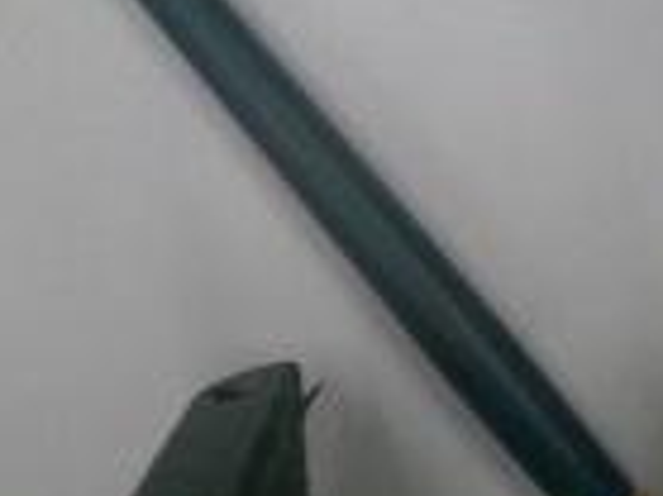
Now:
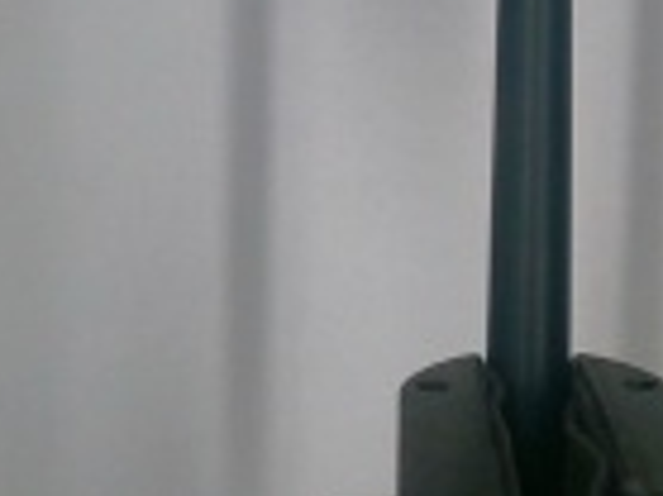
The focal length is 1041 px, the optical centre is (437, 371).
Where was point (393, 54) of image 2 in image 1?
out of view
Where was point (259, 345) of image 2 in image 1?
out of view
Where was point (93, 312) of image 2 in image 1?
out of view
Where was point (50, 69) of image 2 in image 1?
out of view
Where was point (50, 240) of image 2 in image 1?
out of view
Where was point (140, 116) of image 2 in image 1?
out of view
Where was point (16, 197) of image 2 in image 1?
out of view
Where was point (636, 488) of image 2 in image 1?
on the gripper
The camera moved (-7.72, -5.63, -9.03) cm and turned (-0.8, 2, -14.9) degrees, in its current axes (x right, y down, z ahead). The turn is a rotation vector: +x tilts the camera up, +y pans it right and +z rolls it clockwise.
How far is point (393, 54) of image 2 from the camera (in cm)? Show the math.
Match in image 1: out of view, so can't triangulate
Estimated depth ~ 18.2 cm
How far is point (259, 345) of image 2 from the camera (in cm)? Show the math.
Match in image 1: out of view, so can't triangulate
Estimated depth ~ 19.2 cm
